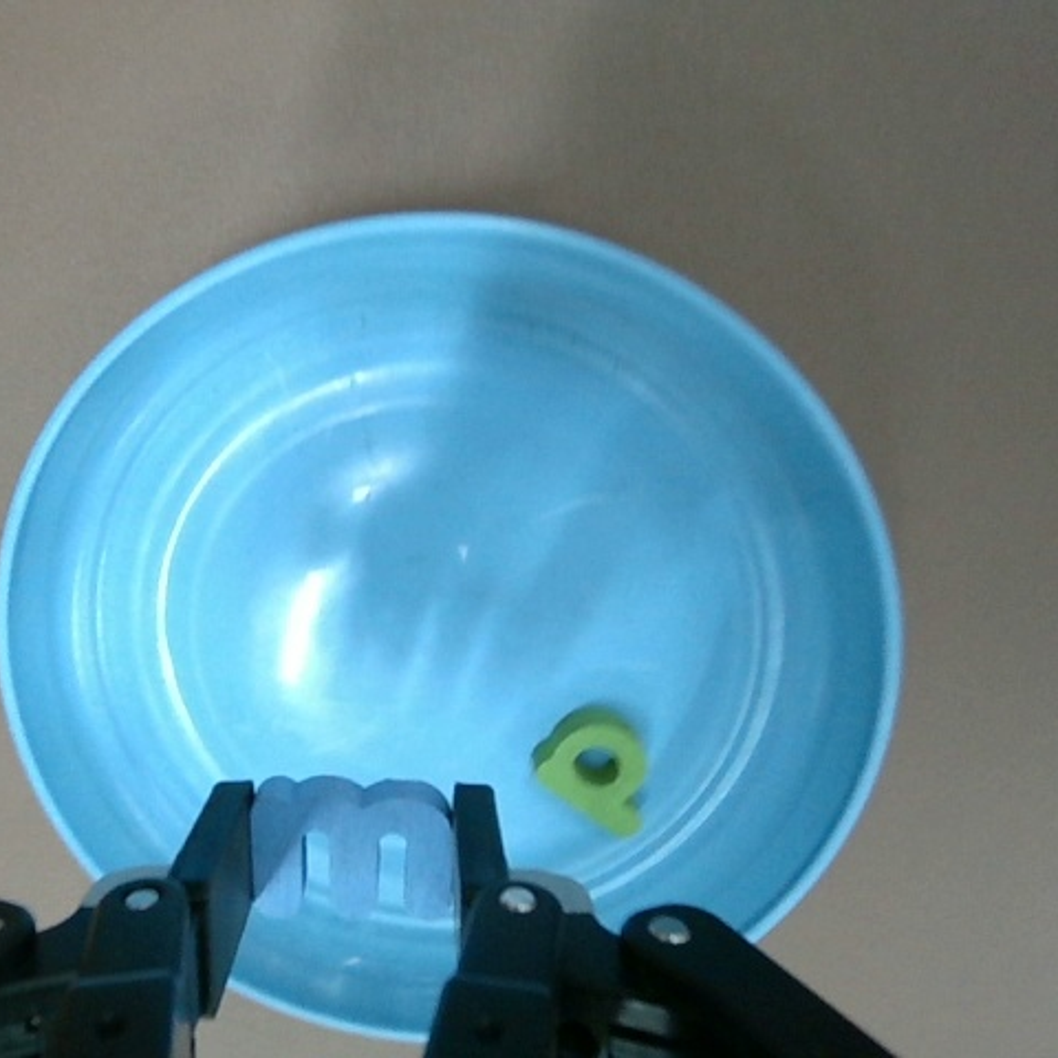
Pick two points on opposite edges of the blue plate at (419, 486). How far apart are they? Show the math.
Physical span: about 18.6 cm
Opposite edges: (10, 515), (898, 606)
Apparent span = sqrt((898 - 10)^2 + (606 - 515)^2) = 893 px
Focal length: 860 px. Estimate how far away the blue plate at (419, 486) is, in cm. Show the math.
Depth = focal length * physical span / apparent span = 860 * 18.6 / 893 = 17.9 cm
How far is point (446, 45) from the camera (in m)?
0.175
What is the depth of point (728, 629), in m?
0.199
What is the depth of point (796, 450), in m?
0.172
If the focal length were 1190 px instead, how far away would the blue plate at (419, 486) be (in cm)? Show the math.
Depth = focal length * physical span / apparent span = 1190 * 18.6 / 893 = 24.8 cm
